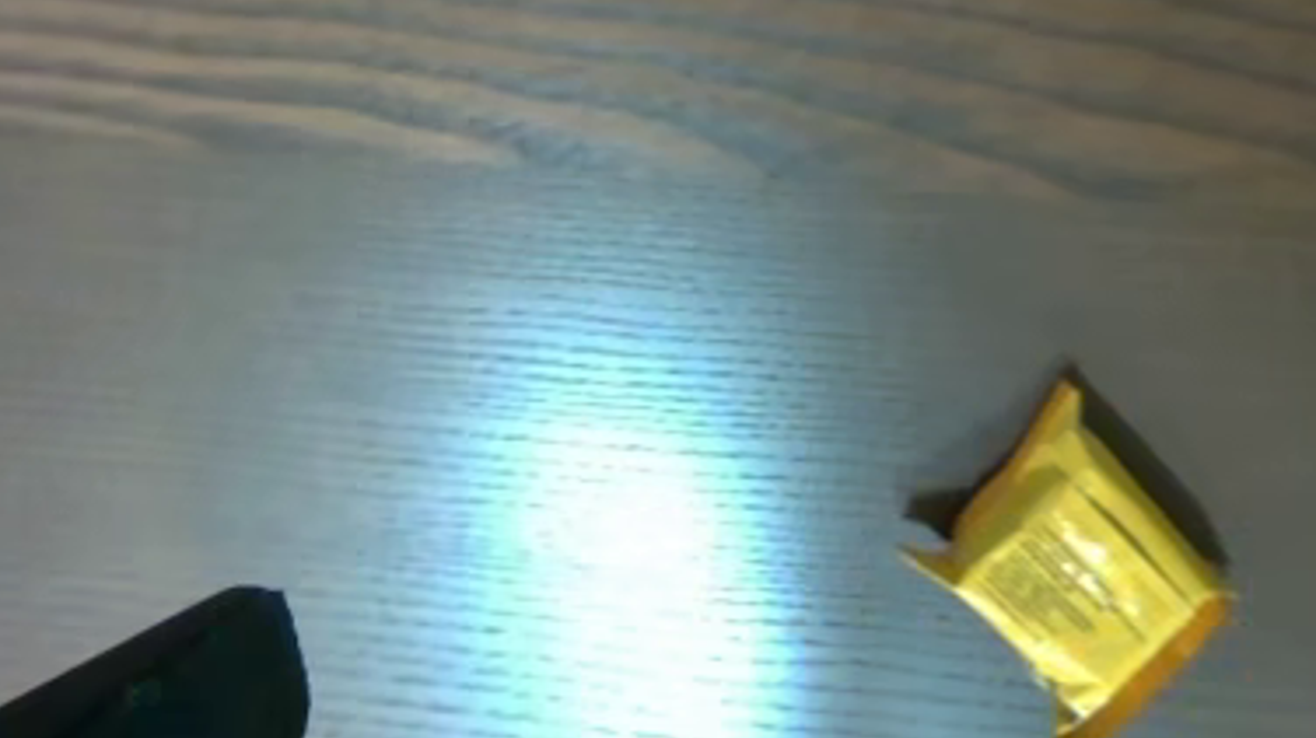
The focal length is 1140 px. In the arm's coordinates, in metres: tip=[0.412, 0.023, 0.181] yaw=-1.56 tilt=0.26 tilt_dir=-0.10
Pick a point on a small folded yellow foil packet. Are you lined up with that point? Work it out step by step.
Small folded yellow foil packet: pixel (1076, 571)
Going straight down, the gripper lands at: (788, 235)
Error right in the image ≈ 0.069 m
Error up in the image ≈ -0.078 m
Image right, in the arm's axes = (cos(yaw), sin(yaw)) = (cos(-1.56), sin(-1.56)) = (0.011, -1.000)
Image up, in the arm's axes = (-sin(yaw), cos(yaw)) = (1.000, 0.011)
Move = error right * image right + error up * image up = 0.069 * (0.011, -1.000) + (-0.078) * (1.000, 0.011) = (-0.077, -0.070) m
Goal = tip + move = (0.412, 0.023) + (-0.077, -0.070) = (0.335, -0.047) m
Distance to move = sqrt((-0.077)^2 + (-0.070)^2) = 0.104 m
Lined up (within 0.02 m)? 0.104 >= 0.02, so no
